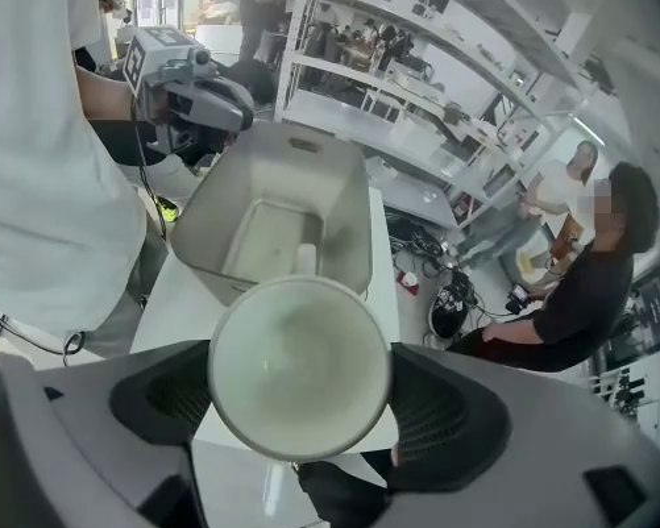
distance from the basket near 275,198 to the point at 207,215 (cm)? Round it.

30cm

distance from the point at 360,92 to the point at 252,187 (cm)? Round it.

409cm

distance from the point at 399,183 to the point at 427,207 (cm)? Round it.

38cm

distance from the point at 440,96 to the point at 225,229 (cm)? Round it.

161cm

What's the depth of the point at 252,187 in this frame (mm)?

488mm

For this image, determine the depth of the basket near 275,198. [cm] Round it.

55cm

